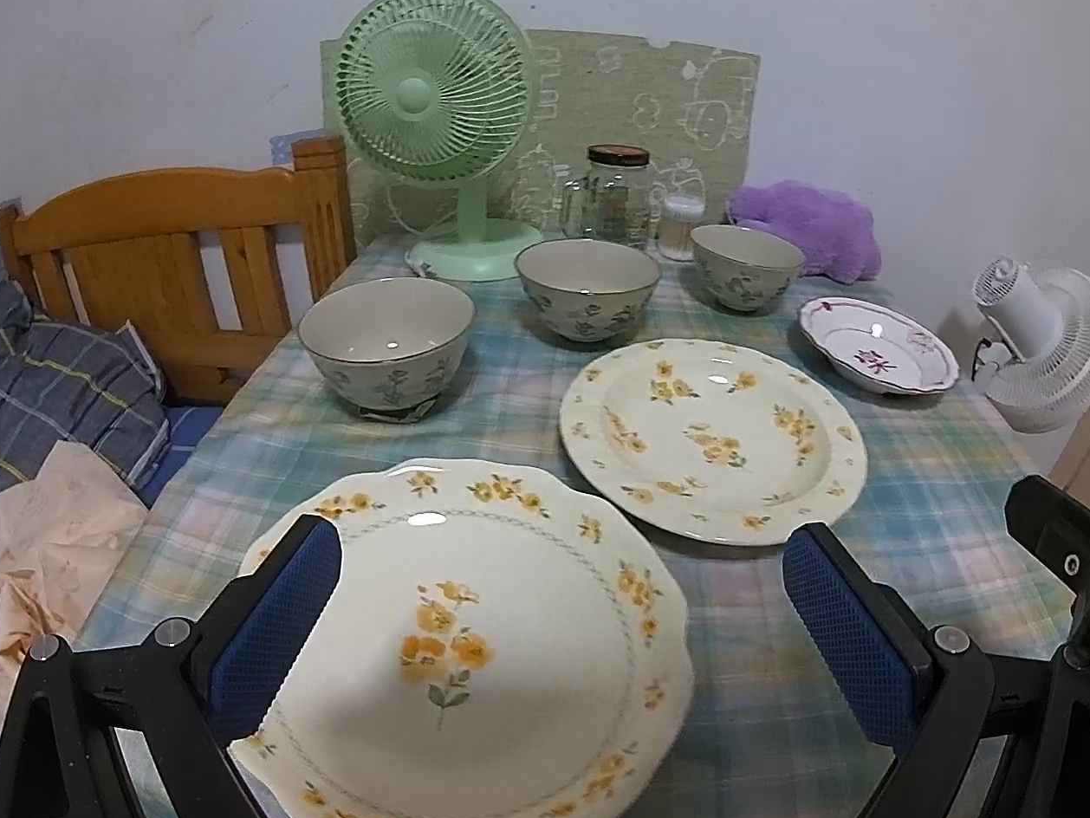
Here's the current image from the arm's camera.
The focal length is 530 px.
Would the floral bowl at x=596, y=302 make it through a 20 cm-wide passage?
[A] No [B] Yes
B
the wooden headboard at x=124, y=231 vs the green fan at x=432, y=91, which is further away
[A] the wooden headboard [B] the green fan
A
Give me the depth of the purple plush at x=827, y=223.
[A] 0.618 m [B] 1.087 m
A
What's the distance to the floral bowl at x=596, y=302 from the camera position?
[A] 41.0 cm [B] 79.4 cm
A
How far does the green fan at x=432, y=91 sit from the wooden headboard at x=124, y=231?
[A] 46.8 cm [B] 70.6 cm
B
